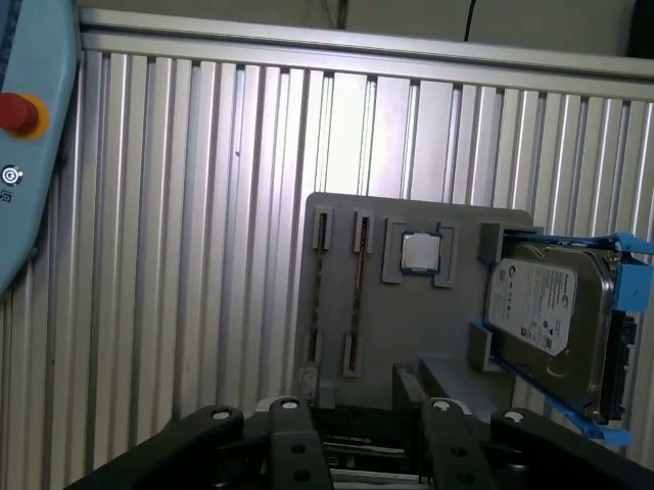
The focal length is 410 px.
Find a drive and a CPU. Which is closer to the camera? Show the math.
Drive: at (541, 315), depth ≈ 28.2 cm
CPU: at (418, 252), depth ≈ 35.4 cm
Compare the depths: 28.2 < 35.4
Answer: drive
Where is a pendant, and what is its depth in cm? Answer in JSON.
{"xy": [32, 174], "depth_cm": 33.0}
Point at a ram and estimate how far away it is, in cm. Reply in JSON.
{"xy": [357, 296], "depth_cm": 36.2}
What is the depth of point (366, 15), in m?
0.37
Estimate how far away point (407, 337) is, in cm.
37.1
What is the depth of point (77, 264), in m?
0.37
